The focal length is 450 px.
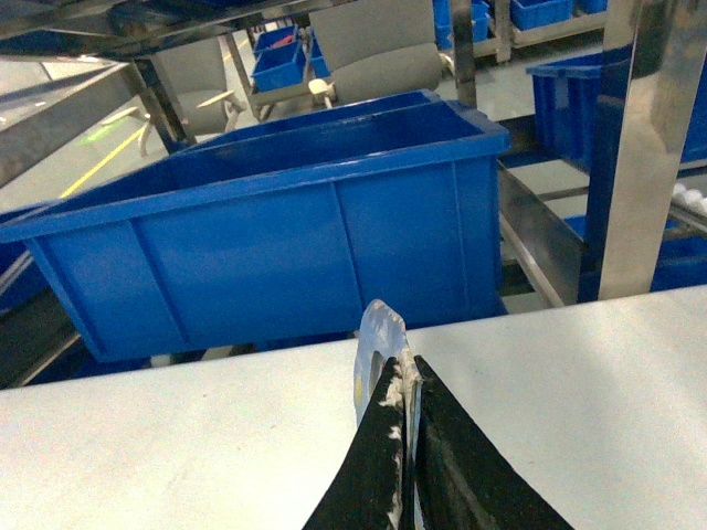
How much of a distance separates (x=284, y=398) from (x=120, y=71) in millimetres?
872

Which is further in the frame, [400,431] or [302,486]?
[302,486]

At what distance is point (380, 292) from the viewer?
43.2 centimetres

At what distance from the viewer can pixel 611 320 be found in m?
0.325

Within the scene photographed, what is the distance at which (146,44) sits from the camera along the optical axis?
0.830 meters

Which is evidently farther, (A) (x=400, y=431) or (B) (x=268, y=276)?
(B) (x=268, y=276)

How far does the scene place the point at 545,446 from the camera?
26.4 centimetres

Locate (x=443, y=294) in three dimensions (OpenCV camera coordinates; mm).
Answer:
(74, 19, 428)

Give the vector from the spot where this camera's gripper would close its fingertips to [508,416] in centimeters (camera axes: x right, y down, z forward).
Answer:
(8.3, 6.9, 18.5)

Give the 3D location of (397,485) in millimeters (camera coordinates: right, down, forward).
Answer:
(5, 31, 65)

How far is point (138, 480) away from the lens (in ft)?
1.008

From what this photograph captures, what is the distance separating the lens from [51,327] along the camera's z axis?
0.613 metres

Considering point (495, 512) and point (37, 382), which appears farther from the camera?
point (37, 382)

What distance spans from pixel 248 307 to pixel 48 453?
0.197 metres

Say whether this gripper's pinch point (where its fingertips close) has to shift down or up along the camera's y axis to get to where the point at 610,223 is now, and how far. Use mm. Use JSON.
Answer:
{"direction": "up", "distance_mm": 59}

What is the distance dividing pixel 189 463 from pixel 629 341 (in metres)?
0.318

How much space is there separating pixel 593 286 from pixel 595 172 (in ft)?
0.309

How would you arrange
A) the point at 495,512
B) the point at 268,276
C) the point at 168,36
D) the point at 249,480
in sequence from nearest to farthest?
the point at 495,512 < the point at 249,480 < the point at 268,276 < the point at 168,36

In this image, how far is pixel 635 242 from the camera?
319 millimetres

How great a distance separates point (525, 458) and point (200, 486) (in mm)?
209

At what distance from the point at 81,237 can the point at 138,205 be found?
7.9 cm

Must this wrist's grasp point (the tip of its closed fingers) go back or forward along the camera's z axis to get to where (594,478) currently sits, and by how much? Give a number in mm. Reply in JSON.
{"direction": "forward", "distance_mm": 144}

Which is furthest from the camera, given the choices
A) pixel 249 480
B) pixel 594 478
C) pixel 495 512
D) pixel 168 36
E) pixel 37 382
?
pixel 168 36

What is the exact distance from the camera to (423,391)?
0.275 feet

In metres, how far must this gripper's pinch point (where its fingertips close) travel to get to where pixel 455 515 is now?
0.035

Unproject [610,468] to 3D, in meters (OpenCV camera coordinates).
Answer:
(0.136, 0.108, 0.247)

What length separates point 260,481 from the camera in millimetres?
287
